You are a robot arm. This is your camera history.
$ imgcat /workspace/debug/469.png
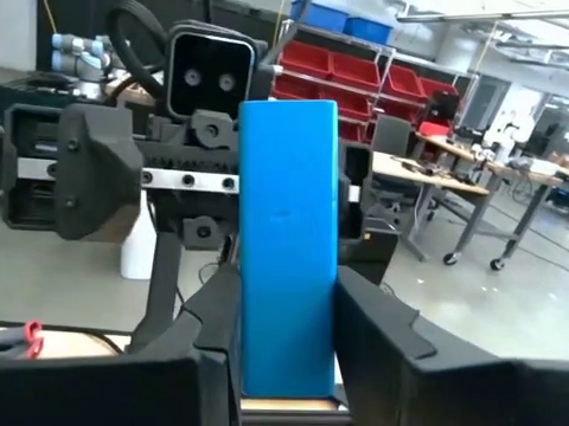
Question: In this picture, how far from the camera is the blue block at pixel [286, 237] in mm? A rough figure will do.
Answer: 97 mm.

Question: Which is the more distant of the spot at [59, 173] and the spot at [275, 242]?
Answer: The spot at [59, 173].

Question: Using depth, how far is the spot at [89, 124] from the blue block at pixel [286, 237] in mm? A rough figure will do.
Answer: 103 mm.

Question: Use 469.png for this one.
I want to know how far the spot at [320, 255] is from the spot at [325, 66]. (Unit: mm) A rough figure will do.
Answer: 4572 mm.

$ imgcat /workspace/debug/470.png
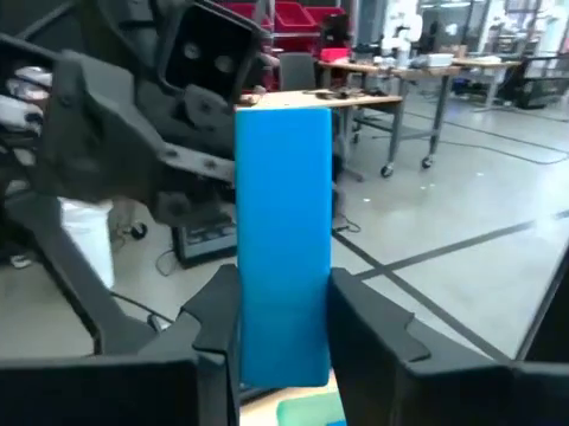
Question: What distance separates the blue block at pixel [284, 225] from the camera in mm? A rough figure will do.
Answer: 93 mm.

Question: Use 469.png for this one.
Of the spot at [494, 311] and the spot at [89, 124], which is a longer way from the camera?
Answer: The spot at [494, 311].

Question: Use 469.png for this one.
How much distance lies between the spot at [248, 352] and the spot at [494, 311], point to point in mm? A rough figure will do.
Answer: 3491 mm.

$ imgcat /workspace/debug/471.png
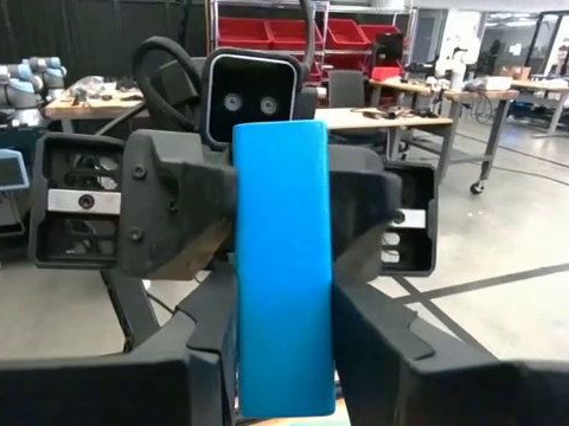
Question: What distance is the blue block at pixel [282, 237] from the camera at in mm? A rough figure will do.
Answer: 94 mm.

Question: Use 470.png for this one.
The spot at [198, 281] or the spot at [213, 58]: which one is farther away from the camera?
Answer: The spot at [198, 281].

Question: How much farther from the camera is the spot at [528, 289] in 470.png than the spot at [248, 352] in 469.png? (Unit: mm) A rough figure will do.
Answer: 2163 mm.

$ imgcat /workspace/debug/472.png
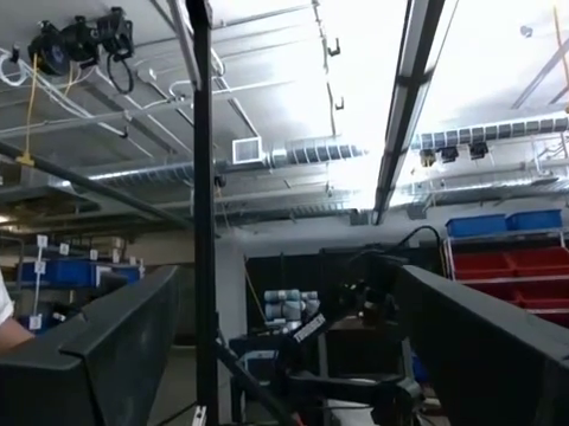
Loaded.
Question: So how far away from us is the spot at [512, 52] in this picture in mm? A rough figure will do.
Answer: 3036 mm.

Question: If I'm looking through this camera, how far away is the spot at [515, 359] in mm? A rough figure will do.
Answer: 68 mm.

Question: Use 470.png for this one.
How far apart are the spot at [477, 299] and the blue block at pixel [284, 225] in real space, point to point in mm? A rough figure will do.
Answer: 2354 mm.

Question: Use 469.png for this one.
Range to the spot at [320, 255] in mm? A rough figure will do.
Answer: 97 mm.

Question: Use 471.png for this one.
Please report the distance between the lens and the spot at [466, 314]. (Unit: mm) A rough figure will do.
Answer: 2212 mm.

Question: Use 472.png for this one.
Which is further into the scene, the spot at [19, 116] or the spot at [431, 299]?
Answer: The spot at [19, 116].

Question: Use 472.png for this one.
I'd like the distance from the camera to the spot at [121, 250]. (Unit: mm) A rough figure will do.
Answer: 4326 mm.

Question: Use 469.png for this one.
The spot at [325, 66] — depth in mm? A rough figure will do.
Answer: 4340 mm.

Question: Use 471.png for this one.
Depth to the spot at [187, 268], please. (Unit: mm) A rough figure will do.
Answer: 132 mm.

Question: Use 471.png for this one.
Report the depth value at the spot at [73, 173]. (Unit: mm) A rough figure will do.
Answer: 157 mm.

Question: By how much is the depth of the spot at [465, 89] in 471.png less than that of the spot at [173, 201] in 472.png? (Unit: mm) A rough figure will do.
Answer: 1490 mm.

